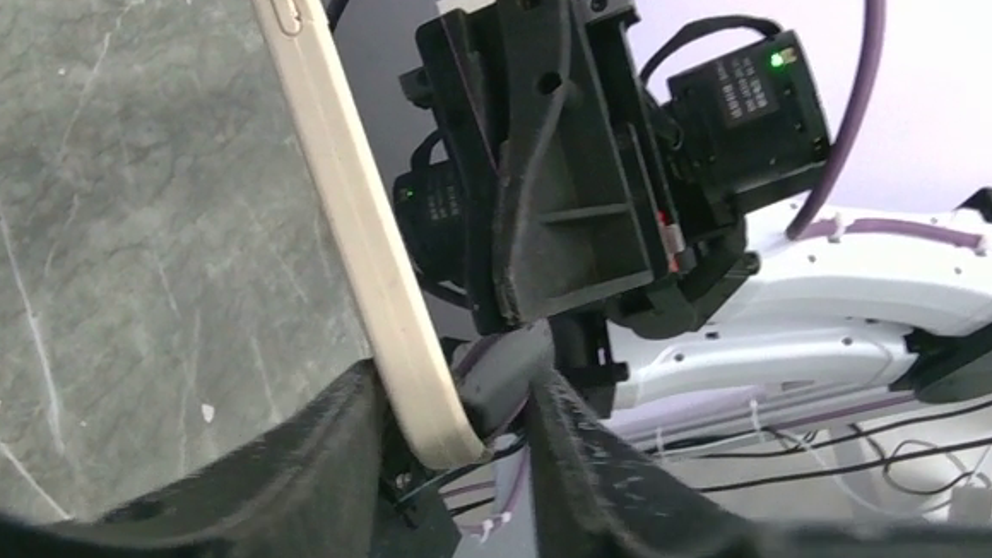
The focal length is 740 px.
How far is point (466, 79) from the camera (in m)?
0.223
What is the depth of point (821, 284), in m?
0.390
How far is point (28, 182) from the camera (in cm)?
32.3
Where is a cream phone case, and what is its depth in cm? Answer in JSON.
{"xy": [443, 440], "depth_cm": 13.5}
